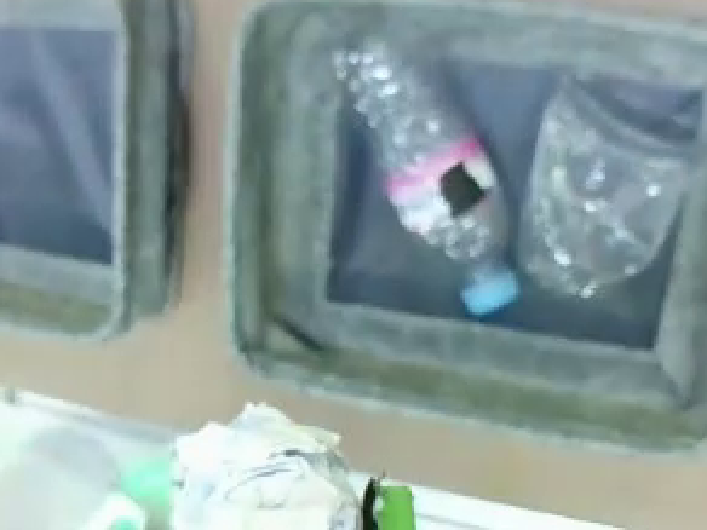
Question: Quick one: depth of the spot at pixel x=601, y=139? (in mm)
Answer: 475 millimetres

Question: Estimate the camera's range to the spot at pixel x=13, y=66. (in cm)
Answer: 58.5 centimetres

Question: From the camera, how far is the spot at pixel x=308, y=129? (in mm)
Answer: 531 millimetres

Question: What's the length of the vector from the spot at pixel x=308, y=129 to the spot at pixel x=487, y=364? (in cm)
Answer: 17.9 centimetres

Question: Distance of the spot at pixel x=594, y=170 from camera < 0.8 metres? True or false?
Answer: true

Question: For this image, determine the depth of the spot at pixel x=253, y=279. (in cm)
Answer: 51.5 centimetres

